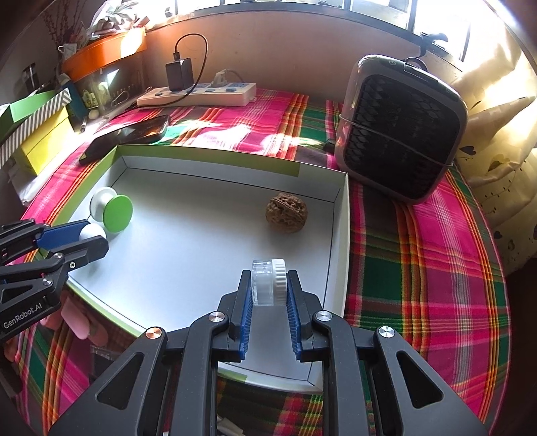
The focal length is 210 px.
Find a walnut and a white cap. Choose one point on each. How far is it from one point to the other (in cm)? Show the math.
Walnut: pixel (286, 212), depth ≈ 14.2 cm
White cap: pixel (269, 282), depth ≈ 10.5 cm
Gap across the image ≈ 4.0 cm
Depth gap = 14.2 − 10.5 = 3.7 cm
Total distance = √(gap across the image² + depth gap²) = √(4.0² + 3.7²) = 5.4 cm
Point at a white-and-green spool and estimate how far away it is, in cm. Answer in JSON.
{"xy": [112, 208], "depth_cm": 13.4}
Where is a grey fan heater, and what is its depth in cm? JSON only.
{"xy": [399, 131], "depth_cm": 13.3}
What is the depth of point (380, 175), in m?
0.170
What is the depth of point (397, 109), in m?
0.122
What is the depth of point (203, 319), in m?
0.075
